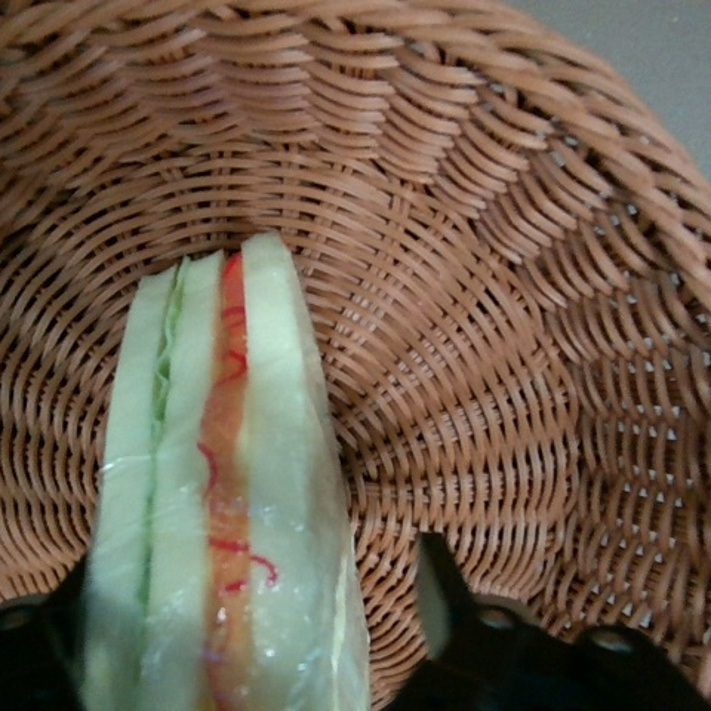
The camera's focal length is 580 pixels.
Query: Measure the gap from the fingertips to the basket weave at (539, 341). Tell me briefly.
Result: About 10.1 cm.
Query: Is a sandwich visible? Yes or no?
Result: Yes.
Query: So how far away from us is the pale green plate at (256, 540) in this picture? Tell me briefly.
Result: The camera can't see the pale green plate from here.
